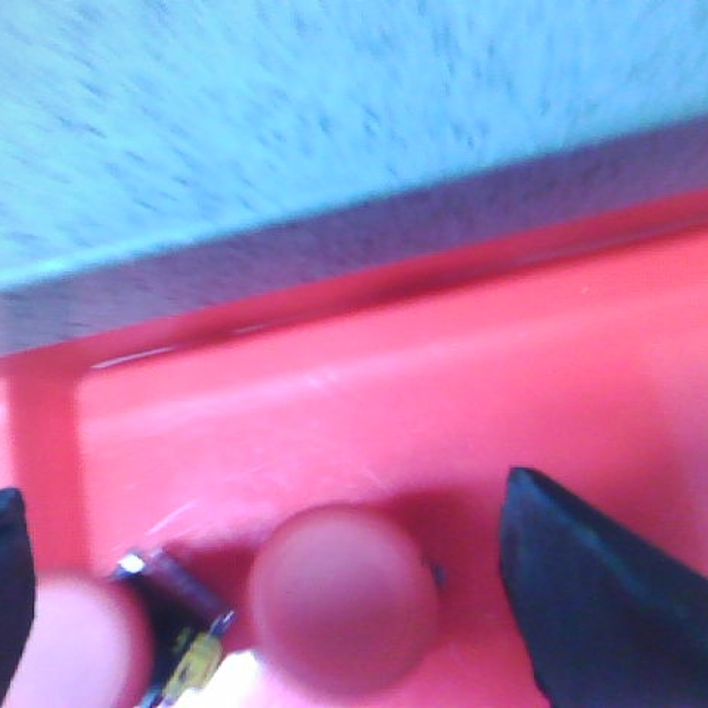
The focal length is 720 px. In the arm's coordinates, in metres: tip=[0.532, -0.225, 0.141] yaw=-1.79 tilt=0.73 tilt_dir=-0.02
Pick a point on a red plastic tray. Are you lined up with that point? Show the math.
Red plastic tray: pixel (581, 369)
Where the gripper would land if lowered straight down: (306, 551)
Offset right in the picture ≈ 0.076 m
Offset up in the picture ≈ 0.056 m
Picture right, in the arm's axes = (cos(yaw), sin(yaw)) = (cos(-1.79), sin(-1.79)) = (-0.217, -0.976)
Picture up, in the arm's axes = (-sin(yaw), cos(yaw)) = (0.976, -0.217)
Move = offset right * picture right + offset up * picture up = 0.076 * (-0.217, -0.976) + 0.056 * (0.976, -0.217) = (0.038, -0.086) m
Goal = tip + move = (0.532, -0.225) + (0.038, -0.086) = (0.570, -0.311) m
Length of the move = sqrt(0.038^2 + (-0.086)^2) = 0.094 m
Lined up (within 0.02 m)? 0.094 >= 0.02, so no
